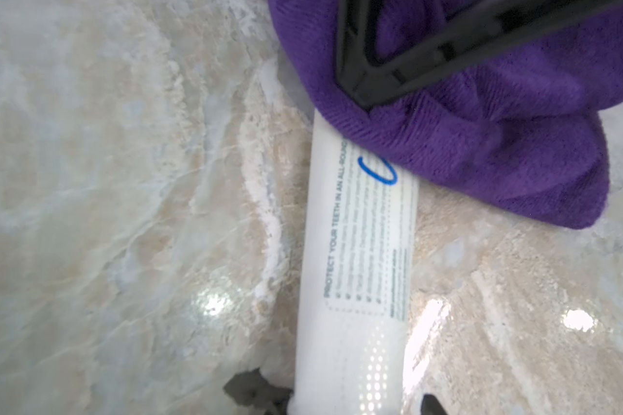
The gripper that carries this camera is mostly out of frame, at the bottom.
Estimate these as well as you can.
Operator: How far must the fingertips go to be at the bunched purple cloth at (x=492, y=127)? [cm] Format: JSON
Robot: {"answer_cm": 9.4}
